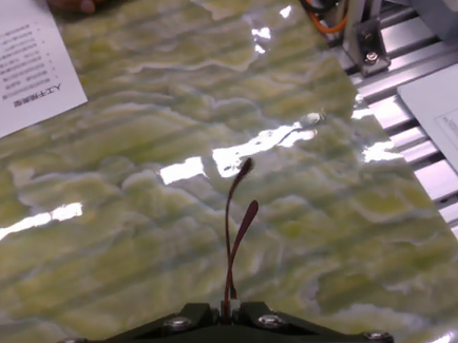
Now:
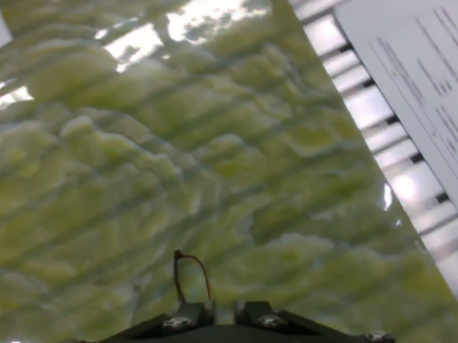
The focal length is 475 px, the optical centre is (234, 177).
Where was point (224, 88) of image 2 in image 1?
[289, 152]
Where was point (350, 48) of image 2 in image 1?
[416, 124]
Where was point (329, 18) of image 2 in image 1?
[393, 98]
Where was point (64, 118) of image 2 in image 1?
[128, 171]
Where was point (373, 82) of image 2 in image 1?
[441, 156]
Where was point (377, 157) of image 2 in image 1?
[453, 229]
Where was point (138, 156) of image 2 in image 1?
[199, 211]
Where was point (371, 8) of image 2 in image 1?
[435, 93]
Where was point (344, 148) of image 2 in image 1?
[417, 217]
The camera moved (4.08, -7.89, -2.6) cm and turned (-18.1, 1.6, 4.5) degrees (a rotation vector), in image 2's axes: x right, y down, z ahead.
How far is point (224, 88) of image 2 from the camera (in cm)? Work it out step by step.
Same point in image 1: (289, 152)
Lens distortion: small
Corrected for the turn = (289, 152) rotated by (18.1, -1.6, -4.5) degrees = (270, -10)
Parallax in y = -10 − 88 = -98 px
Pixels from centre = -10 − 177 = -187 px
Depth = (focal length × move down − pixels from centre × move ahead) ÷ parallax = (475 × (-7.89) − (-187) × (-2.6)) ÷ (-98) = (-3747.75 − 486.2) ÷ (-98) = -4233.95 ÷ (-98) = 43.2 cm
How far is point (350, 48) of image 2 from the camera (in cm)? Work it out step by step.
Same point in image 1: (416, 124)
Lens distortion: small
Corrected for the turn = (416, 124) rotated by (18.1, -1.6, -4.5) degrees = (406, -53)
Parallax in y = -53 − 48 = -101 px
Pixels from centre = -53 − 177 = -230 px
Depth = (focal length × move down − pixels from centre × move ahead) ÷ parallax = (475 × (-7.89) − (-230) × (-2.6)) ÷ (-101) = (-3747.75 − 598) ÷ (-101) = -4345.75 ÷ (-101) = 43.0 cm
